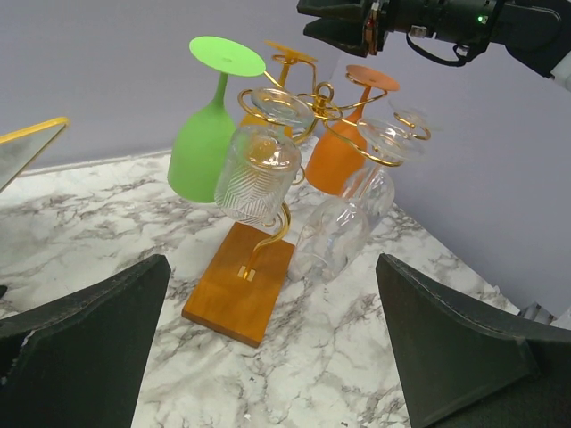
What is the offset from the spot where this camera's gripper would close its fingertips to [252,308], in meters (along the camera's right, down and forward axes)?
(-0.048, 0.116, 0.376)

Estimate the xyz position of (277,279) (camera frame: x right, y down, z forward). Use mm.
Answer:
(-18, 102, 582)

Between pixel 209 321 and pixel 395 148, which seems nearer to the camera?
pixel 395 148

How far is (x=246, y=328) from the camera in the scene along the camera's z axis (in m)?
0.499

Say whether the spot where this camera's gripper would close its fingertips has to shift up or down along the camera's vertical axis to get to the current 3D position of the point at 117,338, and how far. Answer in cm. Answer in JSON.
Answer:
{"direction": "down", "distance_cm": 1.7}

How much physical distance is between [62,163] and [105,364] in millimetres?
673

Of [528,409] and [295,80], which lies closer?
[528,409]

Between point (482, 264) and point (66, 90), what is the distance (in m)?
0.929

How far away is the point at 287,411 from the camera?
0.453 meters

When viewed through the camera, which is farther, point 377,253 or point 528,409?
point 377,253

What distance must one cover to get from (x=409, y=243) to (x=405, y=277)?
2.394ft

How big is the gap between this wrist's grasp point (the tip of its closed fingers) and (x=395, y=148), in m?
0.200

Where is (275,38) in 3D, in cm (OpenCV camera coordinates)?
(-2.9, -39.8, 77.0)

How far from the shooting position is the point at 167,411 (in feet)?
1.342

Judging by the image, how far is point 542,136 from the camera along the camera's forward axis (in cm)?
68.2

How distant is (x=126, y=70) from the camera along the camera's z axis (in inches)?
23.78

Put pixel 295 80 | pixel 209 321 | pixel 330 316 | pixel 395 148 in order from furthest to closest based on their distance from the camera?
1. pixel 295 80
2. pixel 330 316
3. pixel 209 321
4. pixel 395 148

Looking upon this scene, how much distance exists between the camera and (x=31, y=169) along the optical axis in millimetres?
609

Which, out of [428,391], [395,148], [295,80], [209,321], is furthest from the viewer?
[295,80]

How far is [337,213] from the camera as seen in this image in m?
0.362

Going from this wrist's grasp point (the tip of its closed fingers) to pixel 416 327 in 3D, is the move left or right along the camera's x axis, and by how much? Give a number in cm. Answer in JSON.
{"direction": "right", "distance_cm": 4.5}

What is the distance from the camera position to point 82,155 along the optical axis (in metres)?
0.662

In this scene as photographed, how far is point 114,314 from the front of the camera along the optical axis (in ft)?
0.336

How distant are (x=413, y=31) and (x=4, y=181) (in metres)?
0.544

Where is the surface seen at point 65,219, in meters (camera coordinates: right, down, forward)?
(-0.358, 0.002, 0.556)

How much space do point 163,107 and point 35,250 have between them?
35.8cm

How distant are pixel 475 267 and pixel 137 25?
2.873ft
